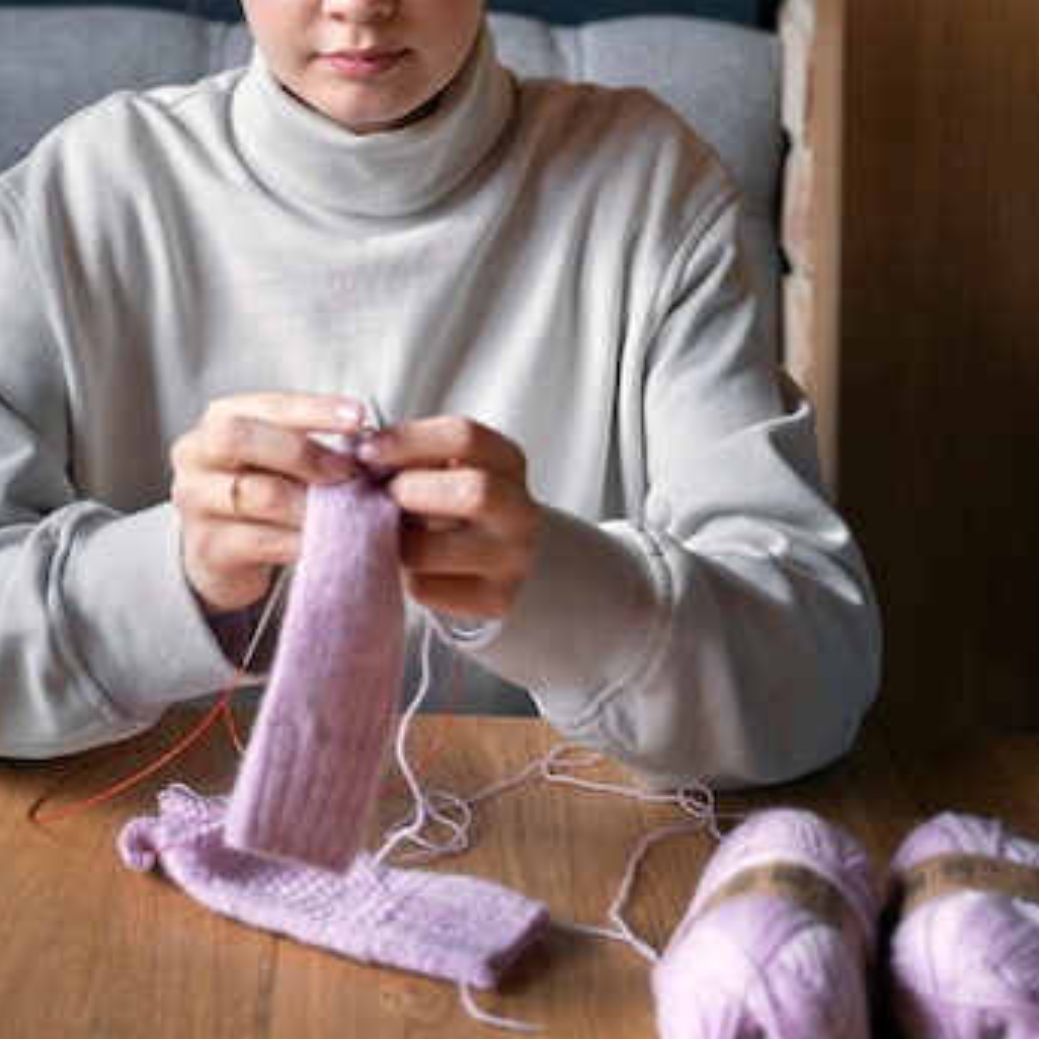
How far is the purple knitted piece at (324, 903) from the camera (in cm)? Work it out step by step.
Endpoints: (123, 827), (524, 955)
True size ~ 20.1 cm
Apparent size = sqrt((524 - 123)**2 + (955 - 827)**2) = 421 px
Focal length ~ 2480 px
Distance from the camera = focal length * true size / apparent size = 2480 * 20.1 / 421 = 118.4 cm
